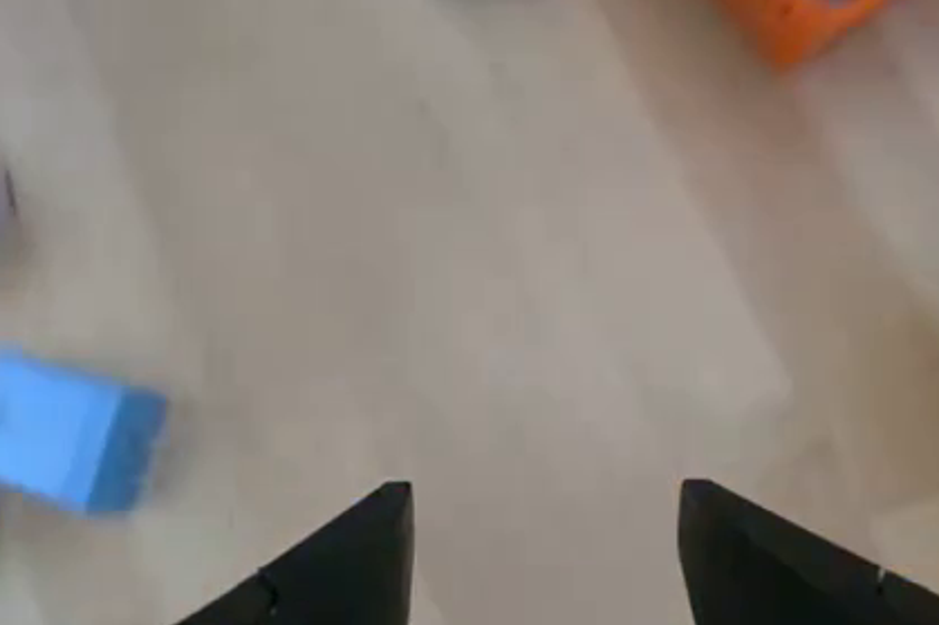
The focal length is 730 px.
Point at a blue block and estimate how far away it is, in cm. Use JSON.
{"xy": [63, 426], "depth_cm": 24.9}
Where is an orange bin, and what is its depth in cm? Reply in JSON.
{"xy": [794, 34], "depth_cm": 21.8}
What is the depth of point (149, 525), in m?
0.268
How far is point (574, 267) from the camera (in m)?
0.256
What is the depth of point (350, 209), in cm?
27.0
